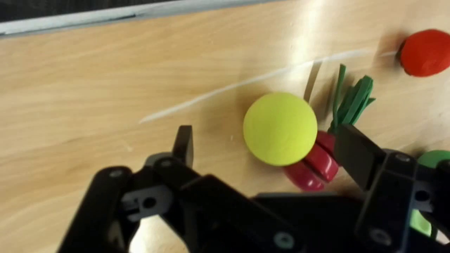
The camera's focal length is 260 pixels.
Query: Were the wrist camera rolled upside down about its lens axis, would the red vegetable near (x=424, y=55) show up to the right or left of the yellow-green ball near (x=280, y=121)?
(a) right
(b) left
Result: (b) left
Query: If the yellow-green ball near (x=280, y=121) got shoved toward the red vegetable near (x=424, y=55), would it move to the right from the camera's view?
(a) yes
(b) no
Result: (a) yes
